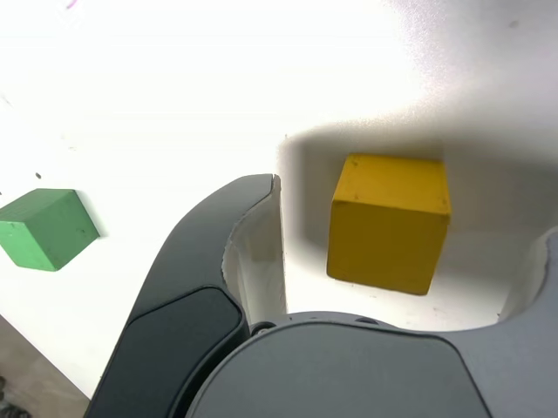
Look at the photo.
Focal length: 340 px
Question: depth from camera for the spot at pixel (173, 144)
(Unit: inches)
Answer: Looks like 7.2 inches.

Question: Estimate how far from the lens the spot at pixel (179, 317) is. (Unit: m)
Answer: 0.069 metres from the camera.

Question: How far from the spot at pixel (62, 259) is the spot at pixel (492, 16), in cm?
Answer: Best guess: 26.0 centimetres.

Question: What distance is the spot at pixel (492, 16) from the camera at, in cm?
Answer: 11.1 centimetres.

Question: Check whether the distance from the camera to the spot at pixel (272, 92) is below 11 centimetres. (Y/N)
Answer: N

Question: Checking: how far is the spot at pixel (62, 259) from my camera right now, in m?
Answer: The spot at pixel (62, 259) sits about 0.224 metres away.

